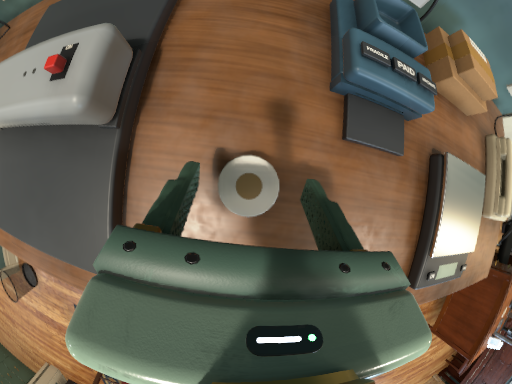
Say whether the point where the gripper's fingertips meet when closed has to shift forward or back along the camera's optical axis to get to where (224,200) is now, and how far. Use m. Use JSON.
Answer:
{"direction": "forward", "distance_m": 0.030}

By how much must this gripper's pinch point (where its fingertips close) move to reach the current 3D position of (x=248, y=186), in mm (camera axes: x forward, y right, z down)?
(31, -4, 3)

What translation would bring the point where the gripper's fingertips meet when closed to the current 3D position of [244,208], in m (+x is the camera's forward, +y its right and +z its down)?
(0.033, -0.008, 0.022)

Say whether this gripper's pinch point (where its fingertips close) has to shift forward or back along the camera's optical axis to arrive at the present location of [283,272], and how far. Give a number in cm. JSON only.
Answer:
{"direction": "back", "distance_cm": 9.3}

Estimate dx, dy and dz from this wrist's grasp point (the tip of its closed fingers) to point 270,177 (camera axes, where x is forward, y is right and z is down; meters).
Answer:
(0.033, 0.015, -0.006)

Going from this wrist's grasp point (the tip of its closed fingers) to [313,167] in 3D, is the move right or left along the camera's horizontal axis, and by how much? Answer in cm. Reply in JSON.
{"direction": "right", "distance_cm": 6.7}

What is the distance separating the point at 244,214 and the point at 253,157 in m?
0.052

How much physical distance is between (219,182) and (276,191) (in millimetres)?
52

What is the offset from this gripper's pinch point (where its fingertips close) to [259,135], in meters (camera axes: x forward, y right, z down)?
(0.064, 0.006, -0.053)

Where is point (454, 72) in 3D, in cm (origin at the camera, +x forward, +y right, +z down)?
(18.5, 32.7, -19.7)

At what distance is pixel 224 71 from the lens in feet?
0.679

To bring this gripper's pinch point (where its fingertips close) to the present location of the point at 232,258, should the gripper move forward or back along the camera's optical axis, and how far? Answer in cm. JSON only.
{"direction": "back", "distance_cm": 9.2}

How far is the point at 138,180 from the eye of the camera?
20.5 centimetres

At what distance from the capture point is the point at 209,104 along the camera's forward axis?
0.683 feet

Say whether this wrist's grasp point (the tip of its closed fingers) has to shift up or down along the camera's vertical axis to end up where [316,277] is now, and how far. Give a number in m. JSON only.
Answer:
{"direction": "down", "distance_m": 0.034}

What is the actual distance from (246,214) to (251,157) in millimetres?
51

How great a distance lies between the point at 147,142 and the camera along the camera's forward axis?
0.666 feet

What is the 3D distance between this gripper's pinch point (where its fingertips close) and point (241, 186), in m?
0.032

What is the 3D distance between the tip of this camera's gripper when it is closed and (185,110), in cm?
12.3

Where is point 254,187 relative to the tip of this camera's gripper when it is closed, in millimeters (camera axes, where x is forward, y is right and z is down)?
(32, 1, 4)
